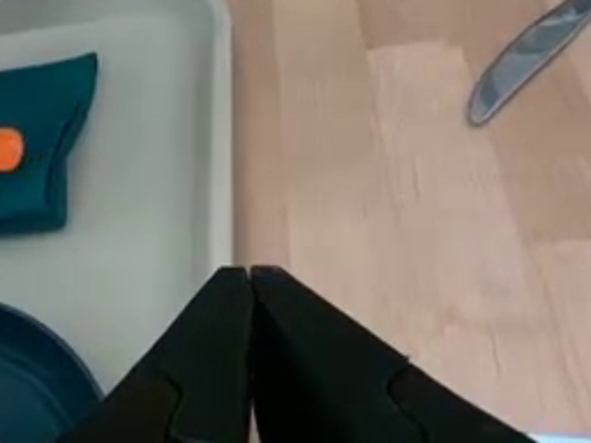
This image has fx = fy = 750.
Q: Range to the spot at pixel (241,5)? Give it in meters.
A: Roughly 0.449 m
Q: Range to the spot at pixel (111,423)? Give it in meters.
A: Roughly 0.062 m
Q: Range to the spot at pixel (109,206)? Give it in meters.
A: Roughly 0.363 m
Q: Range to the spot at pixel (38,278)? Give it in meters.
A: Roughly 0.342 m
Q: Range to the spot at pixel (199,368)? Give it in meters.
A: Roughly 0.073 m
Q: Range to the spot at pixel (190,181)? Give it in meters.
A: Roughly 0.368 m
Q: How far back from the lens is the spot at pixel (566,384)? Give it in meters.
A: Roughly 0.297 m
